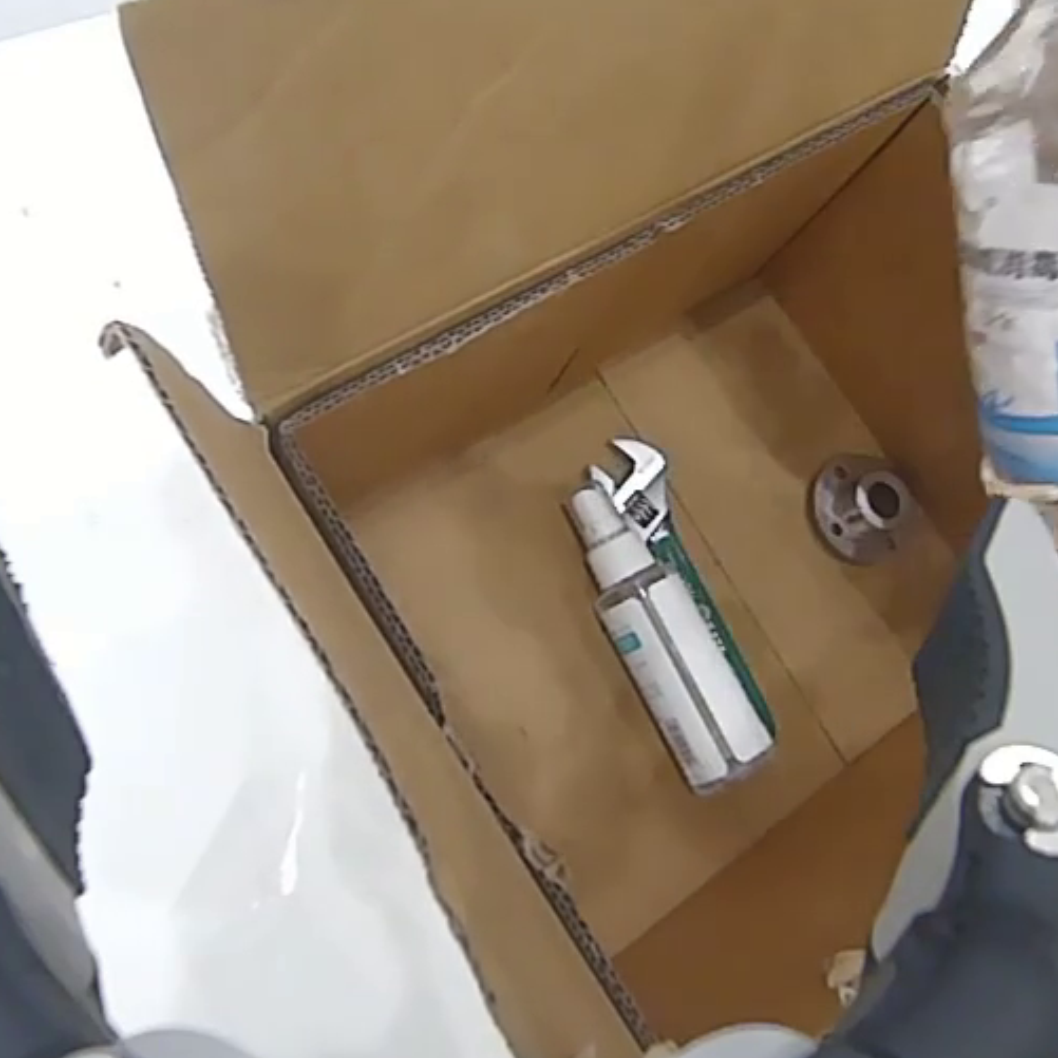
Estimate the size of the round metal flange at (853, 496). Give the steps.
True size ≈ 5.3 cm
Edge pixels: (830, 463), (892, 552)
Size in pixels = √((892 − 830)² + (552 − 463)²) = 108 px
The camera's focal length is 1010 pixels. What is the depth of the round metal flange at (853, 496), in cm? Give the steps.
Depth = focal length × true size ÷ size in pixels = 1010 × 5.3 ÷ 108 = 49.6 cm
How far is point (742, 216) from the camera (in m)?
0.396
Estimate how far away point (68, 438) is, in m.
0.434
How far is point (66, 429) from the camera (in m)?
0.435
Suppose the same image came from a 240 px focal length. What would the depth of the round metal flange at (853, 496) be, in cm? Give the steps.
Depth = focal length × true size ÷ size in pixels = 240 × 5.3 ÷ 108 = 11.8 cm
